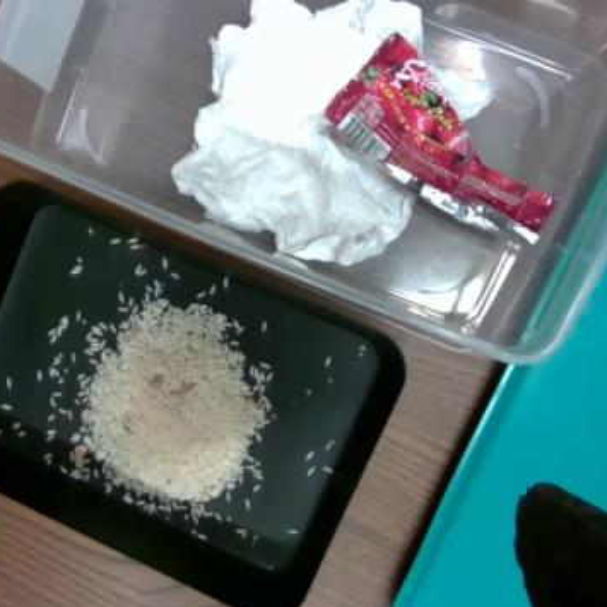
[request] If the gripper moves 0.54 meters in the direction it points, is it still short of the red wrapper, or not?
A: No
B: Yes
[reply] A
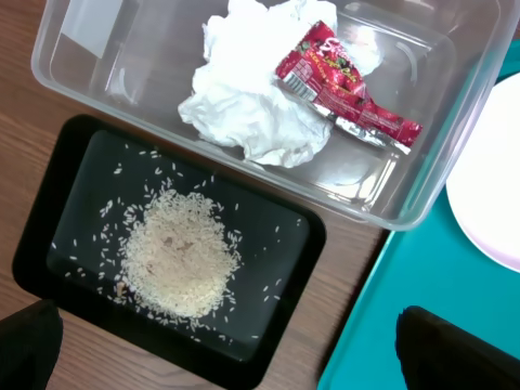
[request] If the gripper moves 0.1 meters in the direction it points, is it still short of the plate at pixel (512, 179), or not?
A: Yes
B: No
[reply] A
